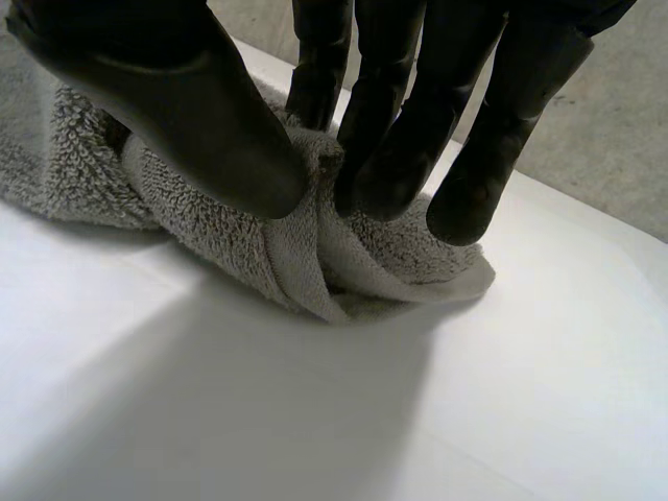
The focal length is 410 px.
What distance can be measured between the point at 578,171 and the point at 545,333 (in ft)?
1.497

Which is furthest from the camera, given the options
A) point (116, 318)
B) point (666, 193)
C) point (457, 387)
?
point (666, 193)

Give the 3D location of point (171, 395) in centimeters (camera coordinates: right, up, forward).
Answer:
(-4.6, -4.3, 11.8)

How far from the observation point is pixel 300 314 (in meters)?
0.161

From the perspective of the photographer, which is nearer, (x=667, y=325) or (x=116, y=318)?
(x=116, y=318)

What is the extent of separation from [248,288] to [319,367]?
42 mm

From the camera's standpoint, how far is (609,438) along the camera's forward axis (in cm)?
16.8

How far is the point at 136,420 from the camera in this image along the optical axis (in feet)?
0.359

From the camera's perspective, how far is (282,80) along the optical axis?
0.555m

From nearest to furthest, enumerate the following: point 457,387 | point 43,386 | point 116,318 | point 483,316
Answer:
point 43,386, point 116,318, point 457,387, point 483,316

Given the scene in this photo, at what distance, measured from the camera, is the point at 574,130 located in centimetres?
55.9

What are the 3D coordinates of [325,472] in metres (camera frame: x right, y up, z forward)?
(-0.001, -0.064, 0.116)

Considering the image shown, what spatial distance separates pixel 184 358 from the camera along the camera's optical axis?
12.9cm

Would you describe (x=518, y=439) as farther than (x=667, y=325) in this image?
No

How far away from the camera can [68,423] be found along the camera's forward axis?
10.3 cm

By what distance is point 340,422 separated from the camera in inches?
5.14

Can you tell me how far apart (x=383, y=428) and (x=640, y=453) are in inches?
4.63

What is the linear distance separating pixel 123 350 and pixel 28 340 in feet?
0.081

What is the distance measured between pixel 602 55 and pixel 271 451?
2.025 feet

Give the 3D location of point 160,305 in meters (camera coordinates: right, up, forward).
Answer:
(-0.058, -0.020, 0.141)

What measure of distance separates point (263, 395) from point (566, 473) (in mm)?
112

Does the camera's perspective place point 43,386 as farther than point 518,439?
No

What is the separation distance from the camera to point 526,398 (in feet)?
0.556
